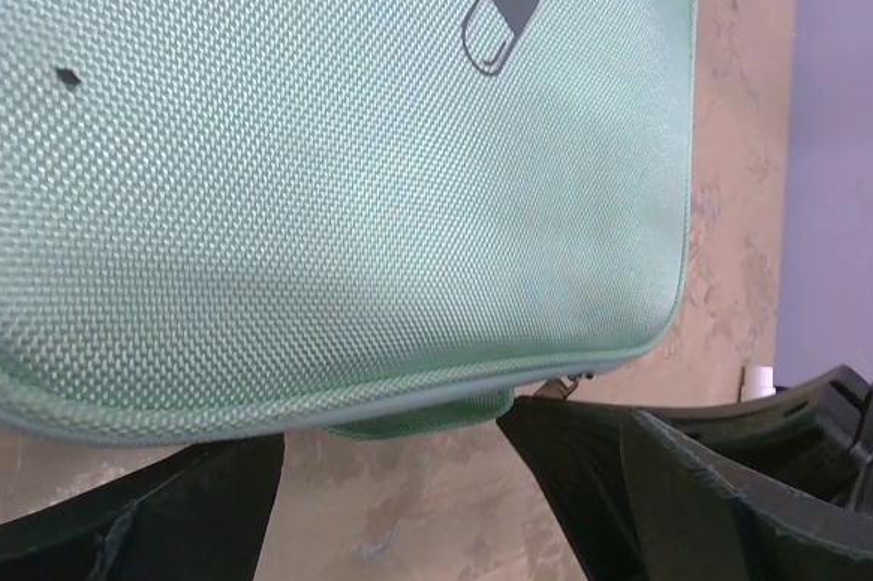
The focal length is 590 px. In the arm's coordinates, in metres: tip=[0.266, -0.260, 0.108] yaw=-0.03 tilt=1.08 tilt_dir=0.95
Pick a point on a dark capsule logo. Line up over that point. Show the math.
Dark capsule logo: pixel (503, 9)
Where the gripper would land: (449, 426)
Offset right in the image ≈ 0.011 m
Offset up in the image ≈ 0.107 m
Image right, in the arm's axes = (cos(yaw), sin(yaw)) = (cos(-0.03), sin(-0.03)) = (1.000, -0.030)
Image up, in the arm's axes = (-sin(yaw), cos(yaw)) = (0.030, 1.000)
Move = offset right · image right + offset up · image up = 0.011 · (1.000, -0.030) + 0.107 · (0.030, 1.000) = (0.014, 0.107) m
Target = tip + move = (0.266, -0.260) + (0.014, 0.107) = (0.280, -0.153) m
Distance to move = √(0.014² + 0.107²) = 0.108 m
Already lined up (within 0.02 m)? 0.108 ≥ 0.02, so no
